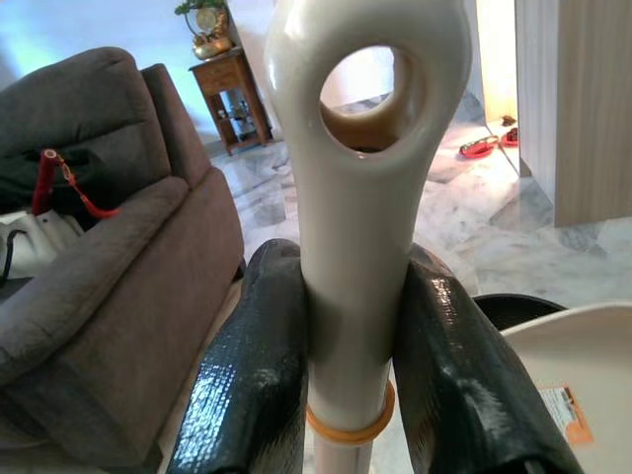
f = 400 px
Q: Along the viewing direction, how far away is the broom handle near [359, 197]? Use a full sentence.
A: The distance between the lens and the broom handle near [359, 197] is 2.5 in.
Q: how far apart the point at [533, 108] and the broom handle near [359, 197]
Use a full sentence.
A: The distance from the point at [533, 108] to the broom handle near [359, 197] is 56.2 in.
Q: From this vantage point, how far off is the point at [533, 108]? Use a full sentence.
A: Along the camera's viewing axis, the point at [533, 108] is 49.8 in out.
